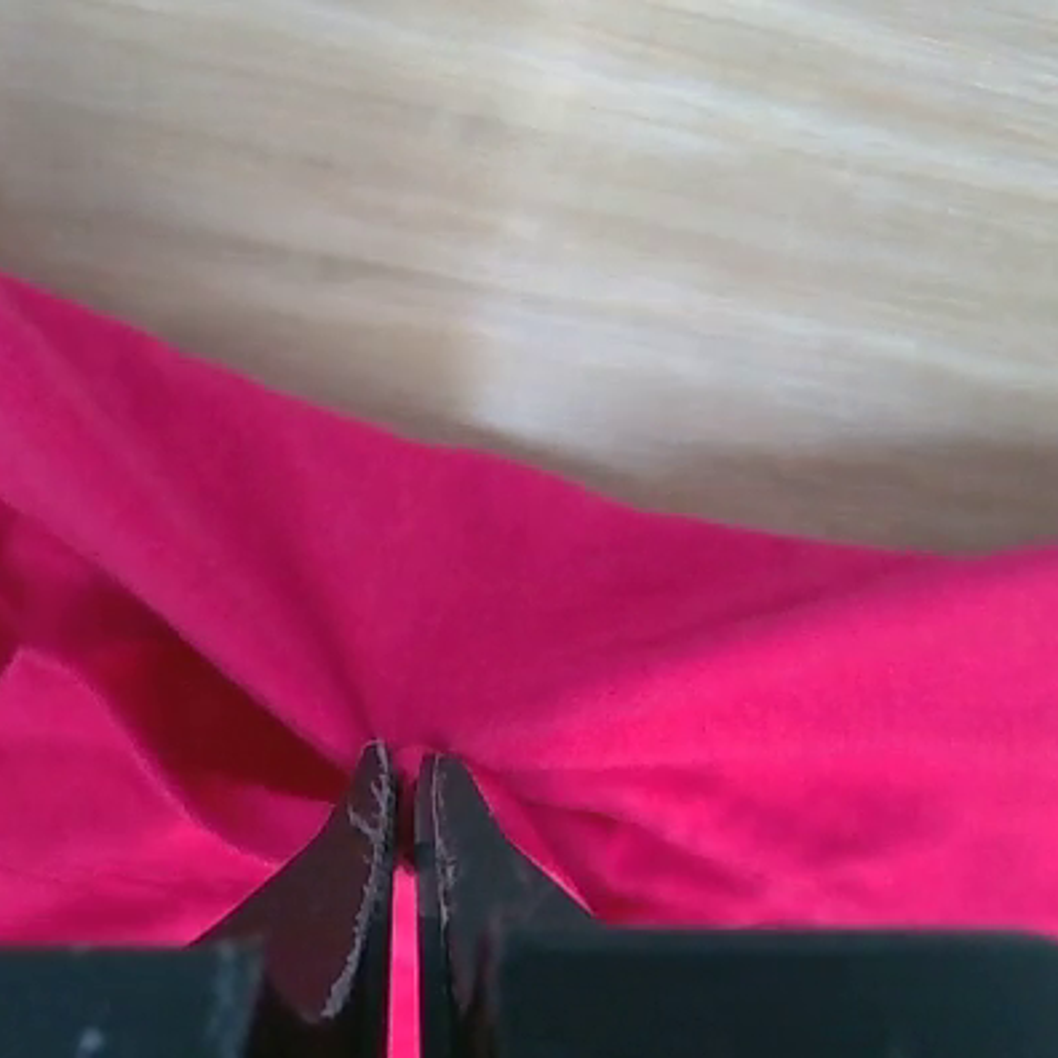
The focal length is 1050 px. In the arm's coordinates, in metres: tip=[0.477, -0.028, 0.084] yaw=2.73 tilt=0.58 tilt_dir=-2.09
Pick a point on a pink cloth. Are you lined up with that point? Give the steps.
Pink cloth: pixel (784, 695)
Spot straight below the gripper: (397, 651)
Offset right in the image ≈ 0.076 m
Offset up in the image ≈ -0.010 m
Image right, in the arm's axes = (cos(yaw), sin(yaw)) = (cos(2.73), sin(2.73)) = (-0.916, 0.400)
Image up, in the arm's axes = (-sin(yaw), cos(yaw)) = (-0.400, -0.916)
Move = offset right × image right + offset up × image up = 0.076 × (-0.916, 0.400) + (-0.010) × (-0.400, -0.916) = (-0.066, 0.040) m
Goal = tip + move = (0.477, -0.028) + (-0.066, 0.040) = (0.411, 0.012) m
Length of the move = √((-0.066)² + 0.040²) = 0.077 m
Lined up (within 0.02 m)? 0.077 ≥ 0.02, so no
